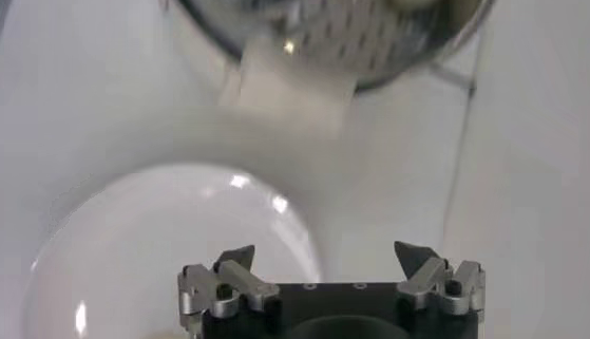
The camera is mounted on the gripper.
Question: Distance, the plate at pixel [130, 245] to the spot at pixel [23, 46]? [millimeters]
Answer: About 230 millimeters

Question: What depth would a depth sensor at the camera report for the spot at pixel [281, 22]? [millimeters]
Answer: About 298 millimeters

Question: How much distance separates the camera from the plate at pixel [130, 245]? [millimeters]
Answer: About 388 millimeters

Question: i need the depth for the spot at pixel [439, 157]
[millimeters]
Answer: About 530 millimeters

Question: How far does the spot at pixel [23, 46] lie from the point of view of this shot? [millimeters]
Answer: About 363 millimeters

